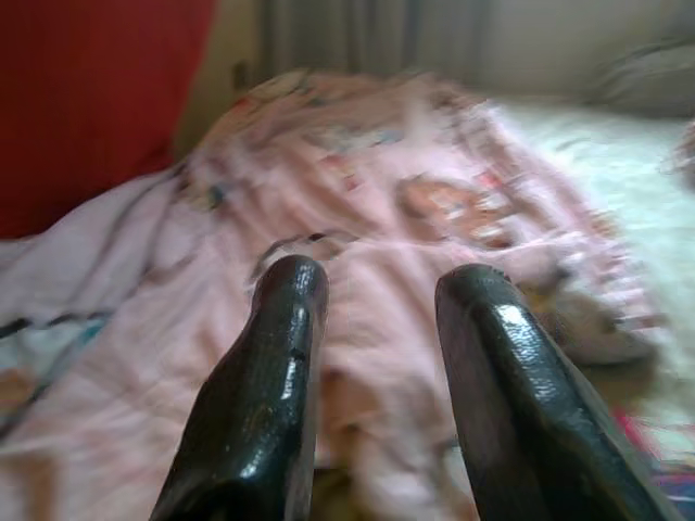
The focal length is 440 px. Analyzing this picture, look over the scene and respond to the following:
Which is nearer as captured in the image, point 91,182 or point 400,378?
point 400,378

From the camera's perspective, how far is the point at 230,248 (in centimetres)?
53.9

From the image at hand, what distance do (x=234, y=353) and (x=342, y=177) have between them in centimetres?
68.2

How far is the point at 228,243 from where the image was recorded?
54.4cm

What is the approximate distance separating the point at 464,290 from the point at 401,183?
646 millimetres

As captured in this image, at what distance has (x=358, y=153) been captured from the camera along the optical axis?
2.703 feet

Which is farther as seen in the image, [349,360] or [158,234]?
[158,234]

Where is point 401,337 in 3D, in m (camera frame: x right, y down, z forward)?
(0.042, 0.060, 0.346)

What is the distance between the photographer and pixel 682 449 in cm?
35.8

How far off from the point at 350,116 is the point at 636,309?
2.283ft

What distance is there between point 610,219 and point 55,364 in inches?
27.83

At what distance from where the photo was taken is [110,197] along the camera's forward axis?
1.798 feet

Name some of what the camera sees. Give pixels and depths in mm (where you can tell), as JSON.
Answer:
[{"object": "pink blanket", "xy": [358, 250], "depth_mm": 422}, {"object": "bed sheet", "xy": [630, 163], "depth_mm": 915}, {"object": "red cushion", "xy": [104, 98]}, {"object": "colourful book", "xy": [669, 472], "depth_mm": 340}]

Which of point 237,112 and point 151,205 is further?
point 237,112

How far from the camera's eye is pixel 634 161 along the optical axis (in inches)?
36.45

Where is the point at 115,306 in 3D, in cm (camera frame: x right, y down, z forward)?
(-21.7, 4.3, 40.5)

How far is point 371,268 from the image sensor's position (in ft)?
1.323

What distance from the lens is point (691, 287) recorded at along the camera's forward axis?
0.559 m
